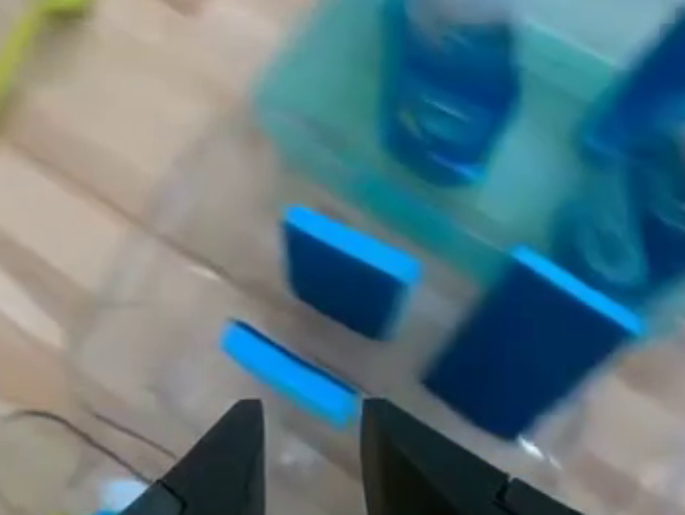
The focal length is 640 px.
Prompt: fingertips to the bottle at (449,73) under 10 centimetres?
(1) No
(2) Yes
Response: 1

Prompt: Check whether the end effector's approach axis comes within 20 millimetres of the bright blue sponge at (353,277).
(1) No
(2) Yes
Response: 1

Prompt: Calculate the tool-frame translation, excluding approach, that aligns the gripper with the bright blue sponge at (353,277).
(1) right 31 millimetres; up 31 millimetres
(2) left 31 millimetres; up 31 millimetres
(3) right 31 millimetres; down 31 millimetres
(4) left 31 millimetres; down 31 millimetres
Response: 3

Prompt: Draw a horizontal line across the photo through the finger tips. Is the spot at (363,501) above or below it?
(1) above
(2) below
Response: 2

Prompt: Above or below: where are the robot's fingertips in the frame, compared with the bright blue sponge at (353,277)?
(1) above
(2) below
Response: 2

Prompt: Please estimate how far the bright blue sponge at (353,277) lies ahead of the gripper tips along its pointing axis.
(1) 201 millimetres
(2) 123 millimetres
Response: 1

